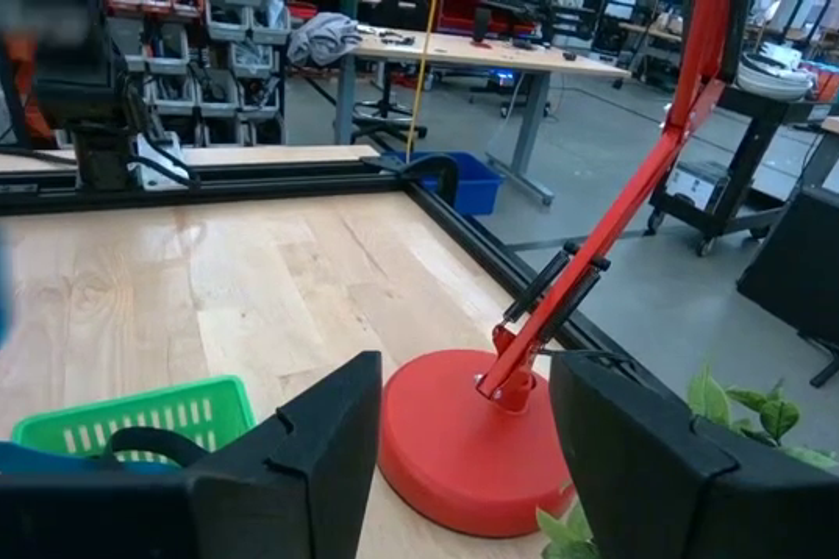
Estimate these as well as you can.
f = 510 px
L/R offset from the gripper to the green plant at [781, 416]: 14.5 centimetres right.
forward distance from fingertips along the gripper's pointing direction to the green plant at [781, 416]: 8.2 centimetres.
